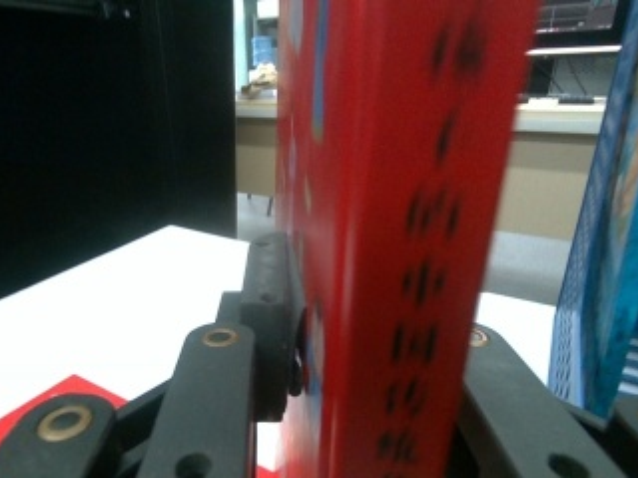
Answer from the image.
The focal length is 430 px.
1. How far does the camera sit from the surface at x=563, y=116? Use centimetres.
137.6 centimetres
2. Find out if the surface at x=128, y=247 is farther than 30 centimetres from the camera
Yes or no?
Yes
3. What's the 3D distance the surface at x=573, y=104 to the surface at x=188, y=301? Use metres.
1.542 metres
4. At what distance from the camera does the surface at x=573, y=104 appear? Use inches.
59.8 inches
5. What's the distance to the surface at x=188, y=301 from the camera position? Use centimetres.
44.2 centimetres
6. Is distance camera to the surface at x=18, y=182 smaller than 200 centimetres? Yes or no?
Yes
